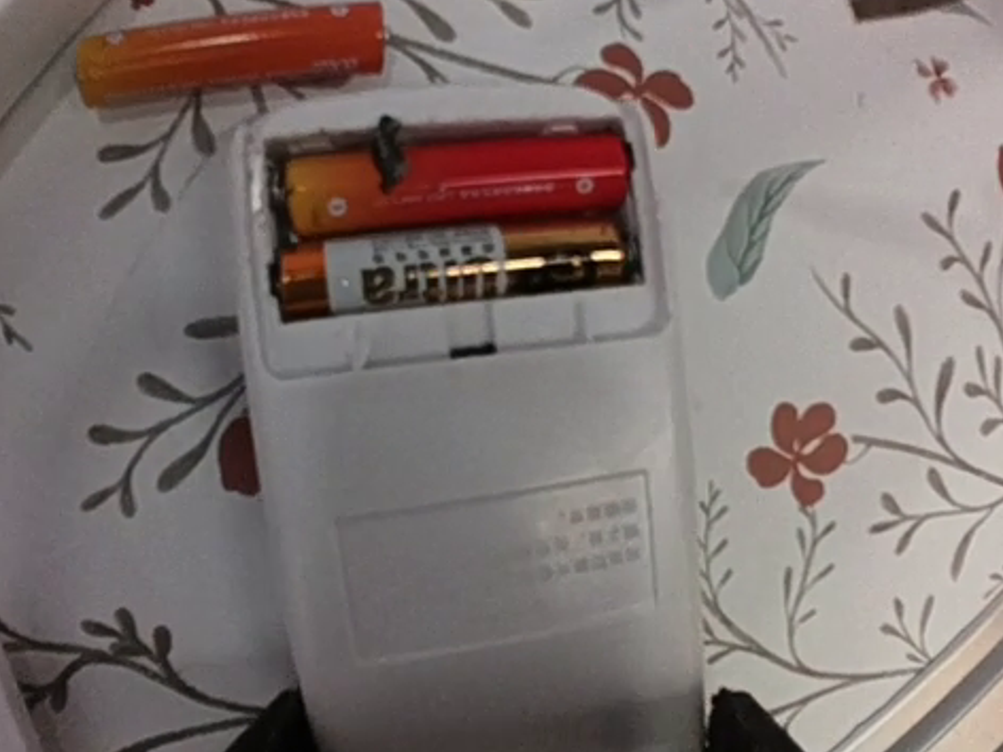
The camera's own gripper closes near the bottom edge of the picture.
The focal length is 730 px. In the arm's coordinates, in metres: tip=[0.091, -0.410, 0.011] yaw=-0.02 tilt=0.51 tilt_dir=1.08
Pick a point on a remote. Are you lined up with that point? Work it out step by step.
Remote: pixel (477, 564)
Going straight down, the gripper lands at: (515, 728)
Offset right in the image ~ -0.007 m
Offset up in the image ~ 0.028 m
Image right, in the arm's axes = (cos(yaw), sin(yaw)) = (cos(-0.02), sin(-0.02)) = (1.000, -0.020)
Image up, in the arm's axes = (-sin(yaw), cos(yaw)) = (0.020, 1.000)
Move = offset right * image right + offset up * image up = -0.007 * (1.000, -0.020) + 0.028 * (0.020, 1.000) = (-0.006, 0.028) m
New position = tip + move = (0.091, -0.410) + (-0.006, 0.028) = (0.085, -0.382) m
Length of the move = sqrt((-0.006)**2 + 0.028**2) = 0.029 m
Lined up (within 0.02 m)? 0.029 >= 0.02, so no
